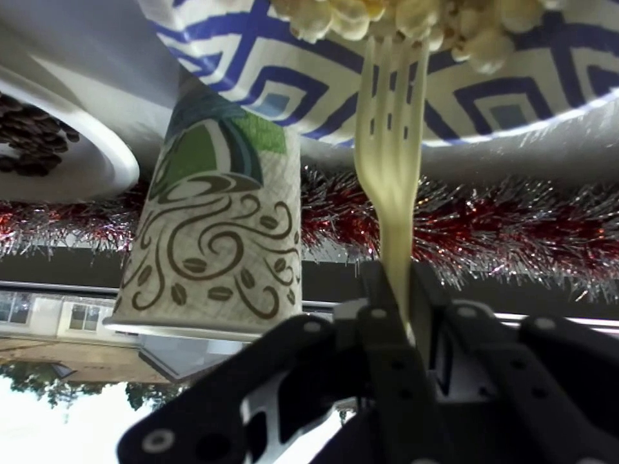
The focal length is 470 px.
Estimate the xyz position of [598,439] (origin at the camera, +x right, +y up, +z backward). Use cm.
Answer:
(4.6, -3.3, -7.4)

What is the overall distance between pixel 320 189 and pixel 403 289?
149 mm

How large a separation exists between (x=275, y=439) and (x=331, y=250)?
9.27 inches

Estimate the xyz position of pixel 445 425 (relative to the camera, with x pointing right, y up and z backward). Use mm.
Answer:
(23, -33, -81)

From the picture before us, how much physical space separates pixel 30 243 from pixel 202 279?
27.7cm

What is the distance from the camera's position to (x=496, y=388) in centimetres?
9.2

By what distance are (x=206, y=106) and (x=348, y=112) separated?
0.209 feet

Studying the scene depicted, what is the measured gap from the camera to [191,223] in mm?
183

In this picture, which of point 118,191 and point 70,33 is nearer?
point 70,33

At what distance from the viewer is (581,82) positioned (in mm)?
146

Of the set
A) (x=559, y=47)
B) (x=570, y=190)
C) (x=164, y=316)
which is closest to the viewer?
(x=559, y=47)

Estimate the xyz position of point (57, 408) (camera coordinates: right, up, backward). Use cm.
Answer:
(-218.8, -153.6, -410.8)

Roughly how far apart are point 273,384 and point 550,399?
54mm

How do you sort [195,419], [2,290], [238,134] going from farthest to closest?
1. [2,290]
2. [238,134]
3. [195,419]

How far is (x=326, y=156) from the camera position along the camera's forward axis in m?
0.29

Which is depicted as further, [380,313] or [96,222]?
[96,222]

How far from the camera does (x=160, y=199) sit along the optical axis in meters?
0.19

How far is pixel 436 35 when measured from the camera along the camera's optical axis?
0.16 metres

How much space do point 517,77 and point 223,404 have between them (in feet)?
0.47

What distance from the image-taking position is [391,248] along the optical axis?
164 millimetres

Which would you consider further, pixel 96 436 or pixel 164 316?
pixel 96 436

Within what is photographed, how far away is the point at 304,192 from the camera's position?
298mm

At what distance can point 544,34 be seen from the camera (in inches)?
5.91
